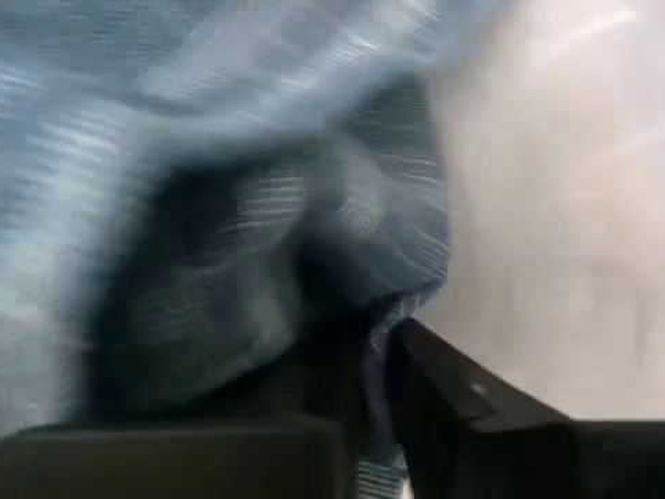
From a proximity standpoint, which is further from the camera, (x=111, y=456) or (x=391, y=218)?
(x=391, y=218)

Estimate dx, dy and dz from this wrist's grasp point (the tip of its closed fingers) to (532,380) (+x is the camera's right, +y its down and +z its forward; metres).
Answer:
(0.041, 0.013, 0.004)

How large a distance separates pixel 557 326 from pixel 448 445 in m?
0.07

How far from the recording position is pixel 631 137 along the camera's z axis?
0.349 feet

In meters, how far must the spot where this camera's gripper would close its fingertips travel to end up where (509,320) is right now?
0.04

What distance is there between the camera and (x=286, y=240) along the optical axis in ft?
0.33

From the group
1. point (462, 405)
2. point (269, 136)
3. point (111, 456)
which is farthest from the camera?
point (269, 136)

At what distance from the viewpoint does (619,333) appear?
11.0cm

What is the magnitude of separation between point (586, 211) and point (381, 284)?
0.05 m

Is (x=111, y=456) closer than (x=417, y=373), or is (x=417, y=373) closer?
(x=111, y=456)

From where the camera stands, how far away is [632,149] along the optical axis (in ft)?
0.35

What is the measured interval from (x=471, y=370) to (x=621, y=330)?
0.202 feet

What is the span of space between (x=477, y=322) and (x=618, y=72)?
0.223 feet

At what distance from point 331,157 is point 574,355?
0.08 meters

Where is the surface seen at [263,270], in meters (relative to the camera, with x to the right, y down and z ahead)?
(-0.015, 0.005, 0.100)

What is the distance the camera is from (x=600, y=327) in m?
0.11

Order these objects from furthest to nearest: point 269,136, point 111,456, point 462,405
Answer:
1. point 269,136
2. point 462,405
3. point 111,456

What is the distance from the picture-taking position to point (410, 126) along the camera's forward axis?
0.11 meters

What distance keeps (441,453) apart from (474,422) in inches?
0.42

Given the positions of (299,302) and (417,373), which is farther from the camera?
(299,302)

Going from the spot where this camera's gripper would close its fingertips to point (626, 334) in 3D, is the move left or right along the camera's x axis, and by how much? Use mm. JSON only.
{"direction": "right", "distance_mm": 63}

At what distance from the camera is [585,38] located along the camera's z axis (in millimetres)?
106

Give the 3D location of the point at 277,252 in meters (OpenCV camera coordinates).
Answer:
(-0.012, 0.001, 0.101)

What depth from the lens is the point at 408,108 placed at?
0.350 feet

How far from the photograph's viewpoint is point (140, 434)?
34 millimetres

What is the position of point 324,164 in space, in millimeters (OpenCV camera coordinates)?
(-2, -19, 100)
